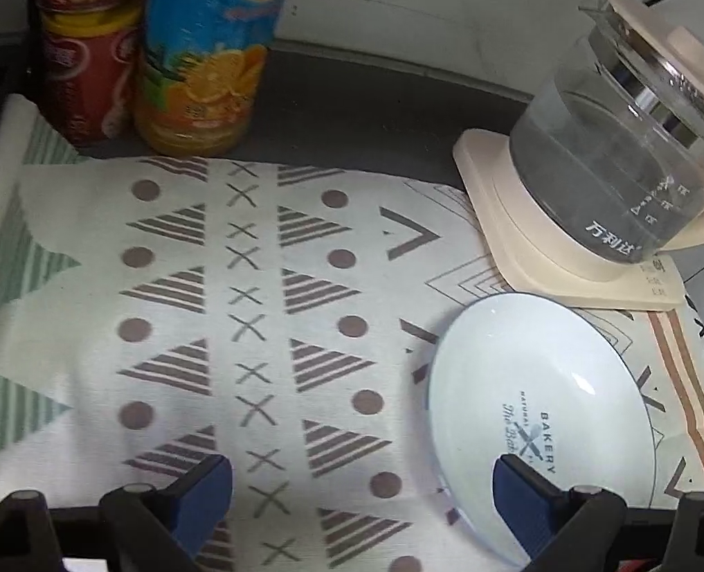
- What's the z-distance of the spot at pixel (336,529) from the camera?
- 22.6 centimetres.
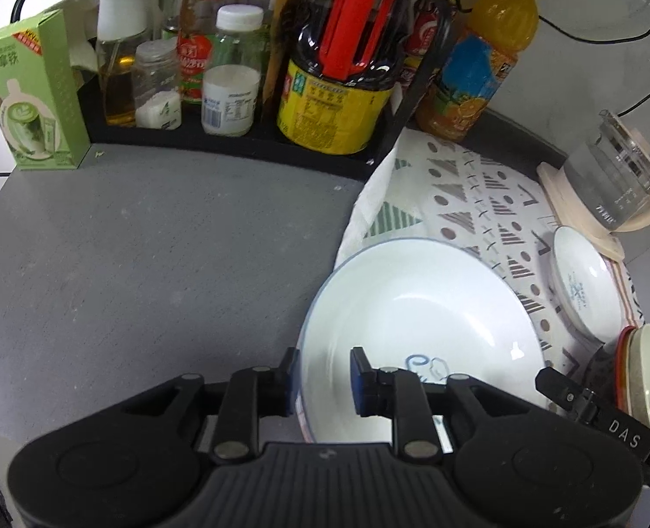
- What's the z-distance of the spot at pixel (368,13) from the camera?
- 18.0 centimetres.
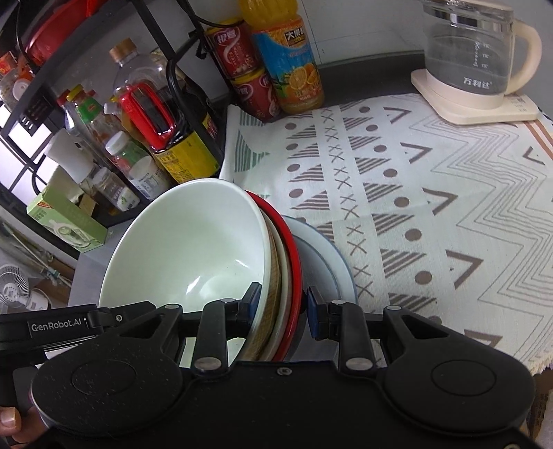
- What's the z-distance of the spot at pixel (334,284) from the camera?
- 20.0 centimetres.
